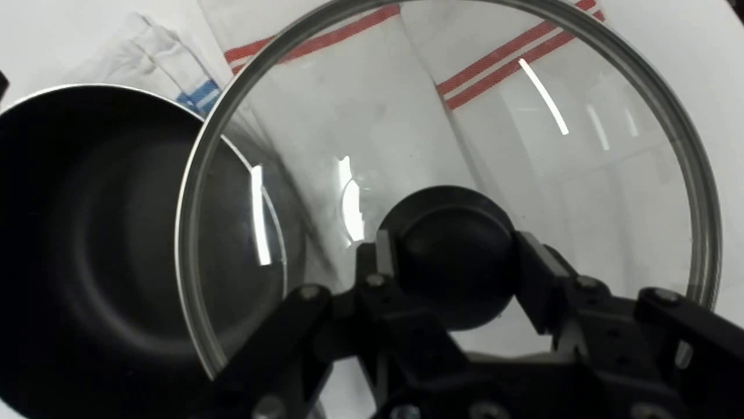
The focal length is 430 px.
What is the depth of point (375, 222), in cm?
36.9
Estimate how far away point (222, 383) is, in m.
0.088
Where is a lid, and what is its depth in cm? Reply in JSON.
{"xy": [489, 96], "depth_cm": 35.5}
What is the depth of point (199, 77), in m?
0.367
